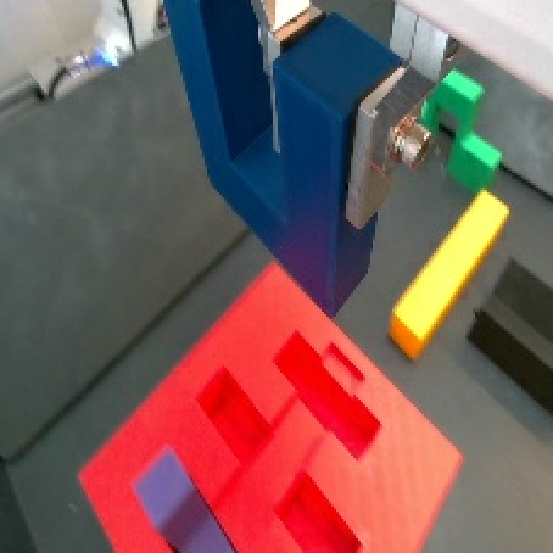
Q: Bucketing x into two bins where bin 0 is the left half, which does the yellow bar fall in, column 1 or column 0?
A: Column 1.
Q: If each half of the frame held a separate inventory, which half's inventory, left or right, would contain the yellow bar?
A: Right.
